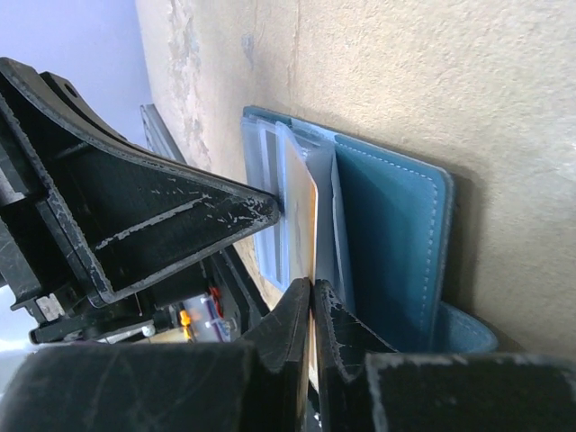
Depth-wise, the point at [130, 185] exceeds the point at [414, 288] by 0.052 m.
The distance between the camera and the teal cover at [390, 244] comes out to 0.127 m.
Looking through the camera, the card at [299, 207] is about 0.159 m away.
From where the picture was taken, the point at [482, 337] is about 0.102 m away.
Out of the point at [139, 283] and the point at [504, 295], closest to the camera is the point at [504, 295].
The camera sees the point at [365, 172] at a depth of 0.131 m.
